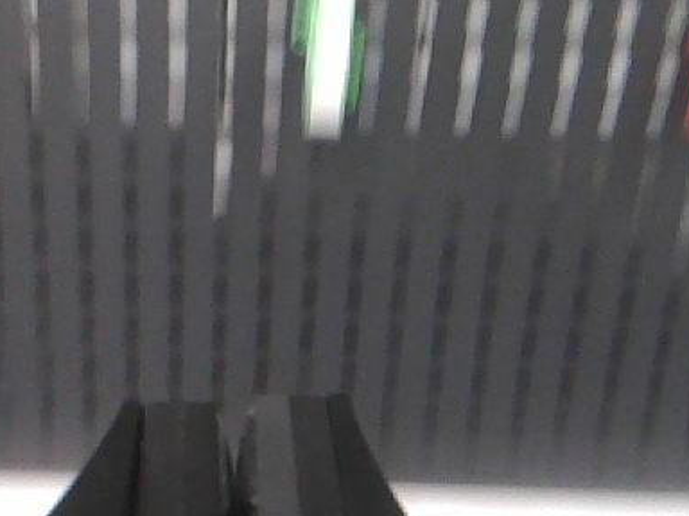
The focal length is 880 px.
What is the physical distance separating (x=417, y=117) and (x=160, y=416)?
21.2cm

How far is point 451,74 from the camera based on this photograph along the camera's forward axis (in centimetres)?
30.0

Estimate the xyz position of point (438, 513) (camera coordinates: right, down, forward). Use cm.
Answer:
(3.5, 9.8, 35.1)

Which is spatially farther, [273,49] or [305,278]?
[305,278]

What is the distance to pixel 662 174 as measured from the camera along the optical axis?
12.59 inches

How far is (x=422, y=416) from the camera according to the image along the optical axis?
338 mm

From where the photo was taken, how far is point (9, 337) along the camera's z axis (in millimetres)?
308

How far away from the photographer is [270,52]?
0.941 ft

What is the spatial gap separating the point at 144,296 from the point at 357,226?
0.262 feet

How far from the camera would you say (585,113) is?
31.0 centimetres

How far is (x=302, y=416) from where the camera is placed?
107mm

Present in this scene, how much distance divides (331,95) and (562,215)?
0.313ft

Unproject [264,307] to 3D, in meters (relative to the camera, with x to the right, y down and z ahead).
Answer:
(-0.029, 0.018, 0.318)

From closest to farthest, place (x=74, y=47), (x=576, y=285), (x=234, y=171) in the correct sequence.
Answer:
(x=74, y=47) → (x=234, y=171) → (x=576, y=285)

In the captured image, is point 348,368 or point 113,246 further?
point 348,368

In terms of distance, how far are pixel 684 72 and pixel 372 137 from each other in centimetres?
10.3

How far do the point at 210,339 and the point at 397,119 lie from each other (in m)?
0.103

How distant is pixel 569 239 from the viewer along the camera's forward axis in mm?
323

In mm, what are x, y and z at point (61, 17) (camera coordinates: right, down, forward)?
(-90, -78, 275)

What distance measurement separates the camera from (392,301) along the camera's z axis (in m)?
0.322

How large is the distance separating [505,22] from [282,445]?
22.6 centimetres

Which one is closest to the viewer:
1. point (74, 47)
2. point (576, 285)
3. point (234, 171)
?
point (74, 47)
